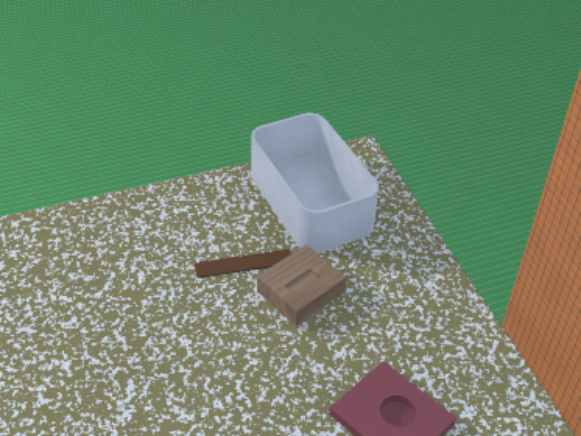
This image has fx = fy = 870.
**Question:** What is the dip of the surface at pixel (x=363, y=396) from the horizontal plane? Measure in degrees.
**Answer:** 0

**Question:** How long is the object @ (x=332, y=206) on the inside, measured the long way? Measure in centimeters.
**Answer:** 16.0

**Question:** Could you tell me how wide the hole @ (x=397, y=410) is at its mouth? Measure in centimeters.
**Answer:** 3.5

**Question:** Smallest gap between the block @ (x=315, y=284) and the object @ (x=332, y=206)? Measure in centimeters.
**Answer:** 1.2

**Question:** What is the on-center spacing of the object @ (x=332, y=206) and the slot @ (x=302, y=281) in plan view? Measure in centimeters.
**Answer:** 15.7

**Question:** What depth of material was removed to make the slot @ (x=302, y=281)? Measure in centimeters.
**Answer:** 0.3

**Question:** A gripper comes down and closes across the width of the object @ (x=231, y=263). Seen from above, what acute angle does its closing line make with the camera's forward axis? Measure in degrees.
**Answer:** 12

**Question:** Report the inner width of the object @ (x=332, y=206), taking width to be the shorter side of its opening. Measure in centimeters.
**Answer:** 9.2

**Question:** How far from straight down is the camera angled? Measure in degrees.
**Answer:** 46

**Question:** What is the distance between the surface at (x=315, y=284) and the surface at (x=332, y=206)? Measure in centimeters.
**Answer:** 14.9

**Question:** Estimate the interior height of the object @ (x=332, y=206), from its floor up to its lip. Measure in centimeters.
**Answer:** 6.2

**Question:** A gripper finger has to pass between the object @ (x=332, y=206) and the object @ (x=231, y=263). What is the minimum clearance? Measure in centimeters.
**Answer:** 1.3

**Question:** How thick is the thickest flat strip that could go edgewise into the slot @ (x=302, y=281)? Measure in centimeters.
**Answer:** 1.7

